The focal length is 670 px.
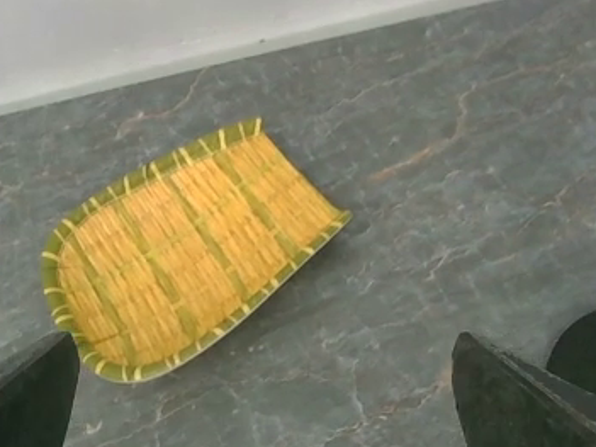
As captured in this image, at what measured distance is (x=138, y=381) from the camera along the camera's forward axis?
46.1cm

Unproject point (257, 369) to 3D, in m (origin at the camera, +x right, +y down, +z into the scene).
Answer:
(-0.028, 0.100, 0.451)

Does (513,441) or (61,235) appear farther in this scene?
(61,235)

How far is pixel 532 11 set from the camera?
0.59m

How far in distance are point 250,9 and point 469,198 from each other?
10.93 inches

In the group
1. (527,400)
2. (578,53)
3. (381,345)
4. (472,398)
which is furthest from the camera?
(578,53)

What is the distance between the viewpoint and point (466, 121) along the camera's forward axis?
535 millimetres

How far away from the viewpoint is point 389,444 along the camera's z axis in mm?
408

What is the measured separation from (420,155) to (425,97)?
0.197 feet

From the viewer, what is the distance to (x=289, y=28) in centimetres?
62.6

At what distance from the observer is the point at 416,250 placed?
0.48 metres

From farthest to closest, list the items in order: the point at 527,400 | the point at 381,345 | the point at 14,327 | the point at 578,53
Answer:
1. the point at 578,53
2. the point at 14,327
3. the point at 381,345
4. the point at 527,400

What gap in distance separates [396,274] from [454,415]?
0.350ft

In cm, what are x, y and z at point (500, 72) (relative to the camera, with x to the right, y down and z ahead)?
(16.5, -12.3, 55.6)

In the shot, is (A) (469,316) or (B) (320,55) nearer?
(A) (469,316)

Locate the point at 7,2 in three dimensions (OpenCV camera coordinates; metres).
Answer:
(-0.258, -0.196, 0.587)

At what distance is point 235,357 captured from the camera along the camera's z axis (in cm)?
45.8

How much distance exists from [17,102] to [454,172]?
1.402ft

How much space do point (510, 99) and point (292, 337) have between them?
25.9cm

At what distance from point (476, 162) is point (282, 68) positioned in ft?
0.65

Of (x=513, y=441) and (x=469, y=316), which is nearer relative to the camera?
(x=513, y=441)

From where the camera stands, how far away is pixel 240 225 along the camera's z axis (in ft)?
1.64

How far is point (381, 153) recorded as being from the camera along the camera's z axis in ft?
1.75
